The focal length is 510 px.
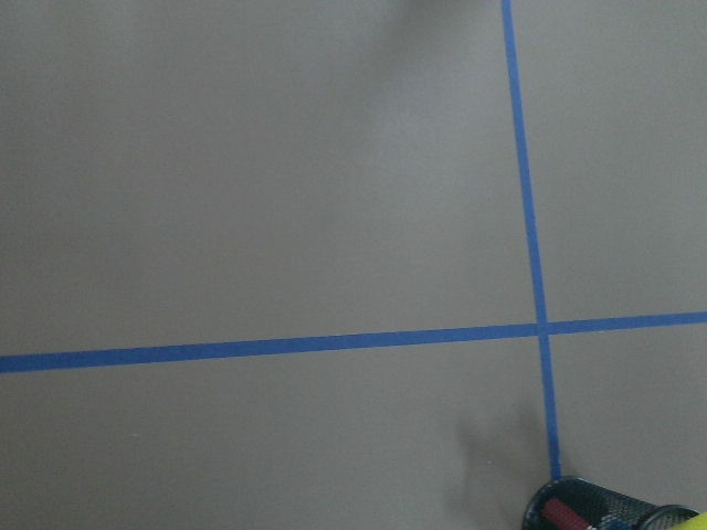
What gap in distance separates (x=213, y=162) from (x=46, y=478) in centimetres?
22.2

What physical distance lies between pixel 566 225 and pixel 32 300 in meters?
0.401

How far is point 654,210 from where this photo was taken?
18.45 inches

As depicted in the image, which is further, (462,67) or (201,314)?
(462,67)

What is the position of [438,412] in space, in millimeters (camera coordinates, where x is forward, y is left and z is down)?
(378, -62, 107)

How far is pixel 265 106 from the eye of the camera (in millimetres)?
374

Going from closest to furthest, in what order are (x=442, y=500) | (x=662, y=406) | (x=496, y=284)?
(x=442, y=500) < (x=496, y=284) < (x=662, y=406)

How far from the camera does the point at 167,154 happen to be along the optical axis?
34.8cm

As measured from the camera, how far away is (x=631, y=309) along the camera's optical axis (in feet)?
1.457

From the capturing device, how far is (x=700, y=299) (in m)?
0.469

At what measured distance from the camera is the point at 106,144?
33.8 centimetres

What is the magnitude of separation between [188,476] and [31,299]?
0.146 metres

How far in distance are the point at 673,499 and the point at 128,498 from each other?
0.426 meters

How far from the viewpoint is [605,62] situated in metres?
0.478

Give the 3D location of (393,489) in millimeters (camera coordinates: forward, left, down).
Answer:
(360, -28, 157)

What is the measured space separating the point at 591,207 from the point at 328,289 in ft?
0.818

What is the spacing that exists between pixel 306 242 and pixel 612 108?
0.319 m

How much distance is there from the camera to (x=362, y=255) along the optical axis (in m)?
0.379

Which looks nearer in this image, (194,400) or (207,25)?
(194,400)

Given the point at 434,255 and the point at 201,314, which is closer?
the point at 201,314

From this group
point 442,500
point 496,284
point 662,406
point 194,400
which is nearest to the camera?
point 194,400

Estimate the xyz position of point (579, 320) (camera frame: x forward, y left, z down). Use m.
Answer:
(0.427, -0.188, 0.045)

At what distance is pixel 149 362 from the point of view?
0.327 m
